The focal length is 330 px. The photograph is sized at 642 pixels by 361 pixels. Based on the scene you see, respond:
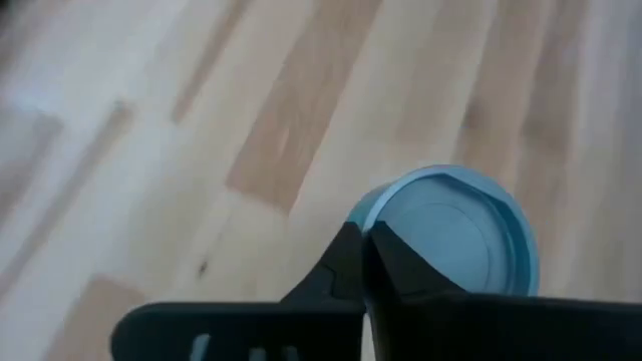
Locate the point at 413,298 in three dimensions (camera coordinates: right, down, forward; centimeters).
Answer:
(1.6, 2.1, 5.9)

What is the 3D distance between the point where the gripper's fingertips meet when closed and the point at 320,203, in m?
0.081

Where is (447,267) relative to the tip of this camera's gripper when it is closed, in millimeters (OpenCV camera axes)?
(32, 11, 5)

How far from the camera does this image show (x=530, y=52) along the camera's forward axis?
23.1cm

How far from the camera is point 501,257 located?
118 mm

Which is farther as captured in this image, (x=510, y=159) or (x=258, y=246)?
(x=510, y=159)

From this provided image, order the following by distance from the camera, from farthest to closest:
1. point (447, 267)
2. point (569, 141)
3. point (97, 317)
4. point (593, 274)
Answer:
1. point (569, 141)
2. point (593, 274)
3. point (97, 317)
4. point (447, 267)

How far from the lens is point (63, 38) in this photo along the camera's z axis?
199 mm

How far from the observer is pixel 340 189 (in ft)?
0.631

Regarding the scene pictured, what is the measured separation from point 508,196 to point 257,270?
0.413ft

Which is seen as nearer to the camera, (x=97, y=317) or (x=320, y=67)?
(x=97, y=317)

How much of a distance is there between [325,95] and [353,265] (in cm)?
15.2

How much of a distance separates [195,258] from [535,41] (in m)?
0.269

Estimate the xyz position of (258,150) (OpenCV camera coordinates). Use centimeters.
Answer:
(-4.0, -1.9, 19.3)

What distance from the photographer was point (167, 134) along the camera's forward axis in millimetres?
190

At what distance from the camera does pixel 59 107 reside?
188mm

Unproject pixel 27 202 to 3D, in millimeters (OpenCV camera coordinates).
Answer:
(-160, 10, 173)

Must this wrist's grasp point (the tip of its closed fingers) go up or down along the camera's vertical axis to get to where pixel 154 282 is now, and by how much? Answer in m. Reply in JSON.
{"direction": "down", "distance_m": 0.033}

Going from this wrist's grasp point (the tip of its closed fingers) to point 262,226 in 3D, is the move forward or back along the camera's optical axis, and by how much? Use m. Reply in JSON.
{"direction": "forward", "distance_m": 0.073}

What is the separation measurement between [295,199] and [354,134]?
0.177ft

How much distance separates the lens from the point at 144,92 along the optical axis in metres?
0.195

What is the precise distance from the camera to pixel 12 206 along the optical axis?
172mm

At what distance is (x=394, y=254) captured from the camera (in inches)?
3.13

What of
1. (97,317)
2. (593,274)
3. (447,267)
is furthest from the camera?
(593,274)

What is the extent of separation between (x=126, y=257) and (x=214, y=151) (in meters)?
0.072

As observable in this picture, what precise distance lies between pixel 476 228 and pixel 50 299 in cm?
20.3

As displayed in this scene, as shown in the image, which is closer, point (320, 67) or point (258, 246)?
point (258, 246)
